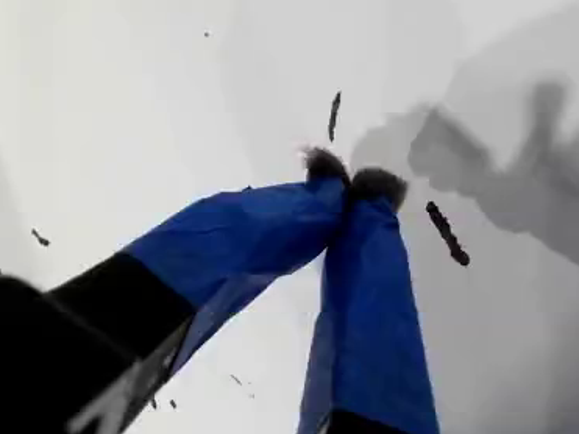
Range to the spot at pixel [528, 142]? Answer: About 12.4 cm
Find the depth of the spot at pixel [561, 110]. Answer: About 12.0 cm
Please tell me the depth of the spot at pixel [522, 86] as seen from the camera. Answer: About 12.3 cm
